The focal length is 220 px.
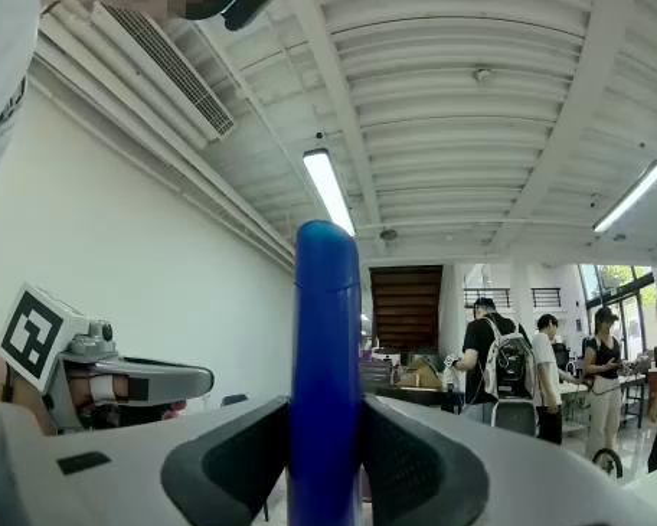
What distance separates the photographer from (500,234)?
8.022ft

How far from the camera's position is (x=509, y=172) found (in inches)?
65.57

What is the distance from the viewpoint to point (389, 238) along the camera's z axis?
7.663ft

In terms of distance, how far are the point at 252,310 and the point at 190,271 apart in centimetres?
107.6

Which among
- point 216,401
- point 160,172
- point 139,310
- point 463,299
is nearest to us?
point 139,310

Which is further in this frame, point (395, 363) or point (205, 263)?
point (395, 363)

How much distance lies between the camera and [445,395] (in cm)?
194.9

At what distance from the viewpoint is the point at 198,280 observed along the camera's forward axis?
6.633 feet

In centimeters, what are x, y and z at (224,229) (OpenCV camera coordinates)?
(-122.9, -40.8, 244.0)

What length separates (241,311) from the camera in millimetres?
2582

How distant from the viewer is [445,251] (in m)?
2.94

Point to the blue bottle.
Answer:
(326, 397)

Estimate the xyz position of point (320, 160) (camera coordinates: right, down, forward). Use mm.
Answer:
(-55, -726, 1492)

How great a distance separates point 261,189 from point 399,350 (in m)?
3.39

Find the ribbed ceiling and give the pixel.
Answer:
(499, 51)

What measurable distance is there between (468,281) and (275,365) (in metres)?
6.43

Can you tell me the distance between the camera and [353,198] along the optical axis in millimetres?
2364

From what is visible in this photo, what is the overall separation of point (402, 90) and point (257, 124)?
3.629ft

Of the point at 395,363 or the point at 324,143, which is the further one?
the point at 395,363
